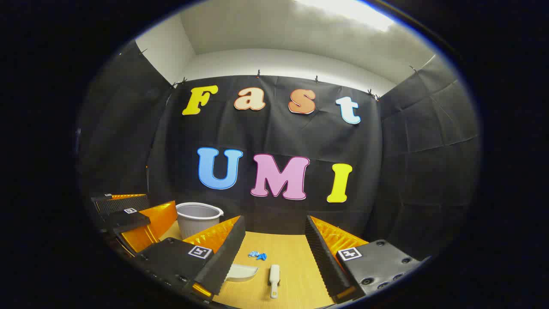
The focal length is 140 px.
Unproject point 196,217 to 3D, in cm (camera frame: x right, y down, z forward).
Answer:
(-29.6, 25.6, 40.9)

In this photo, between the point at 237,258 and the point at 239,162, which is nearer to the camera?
the point at 237,258

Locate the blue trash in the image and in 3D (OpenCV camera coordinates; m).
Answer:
[257,254], at (-0.084, 0.507, 0.484)

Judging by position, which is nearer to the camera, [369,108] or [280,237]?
[280,237]

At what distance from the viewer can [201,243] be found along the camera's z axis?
7.5 cm

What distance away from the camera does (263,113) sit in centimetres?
89.6

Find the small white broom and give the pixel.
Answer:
(274, 280)

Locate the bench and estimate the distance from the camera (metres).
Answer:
(296, 257), 0.487 metres

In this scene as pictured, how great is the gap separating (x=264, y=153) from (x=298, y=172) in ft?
0.816

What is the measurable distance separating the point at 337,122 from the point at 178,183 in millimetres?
1256

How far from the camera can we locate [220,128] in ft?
2.784

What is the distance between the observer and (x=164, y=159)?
78.1 centimetres

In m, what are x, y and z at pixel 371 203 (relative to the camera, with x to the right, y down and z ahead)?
(0.731, 0.394, 0.800)

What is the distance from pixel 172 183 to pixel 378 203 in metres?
1.544

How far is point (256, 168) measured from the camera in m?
0.823

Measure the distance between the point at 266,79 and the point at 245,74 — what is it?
24.0 cm

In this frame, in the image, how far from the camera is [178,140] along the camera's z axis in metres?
0.818

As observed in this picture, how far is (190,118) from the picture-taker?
84.5 centimetres

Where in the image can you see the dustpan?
(241,272)

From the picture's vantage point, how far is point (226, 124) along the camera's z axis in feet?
2.830

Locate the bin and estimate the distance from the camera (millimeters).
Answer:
(198,218), 411 millimeters

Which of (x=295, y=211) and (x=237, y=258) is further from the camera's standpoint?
(x=295, y=211)
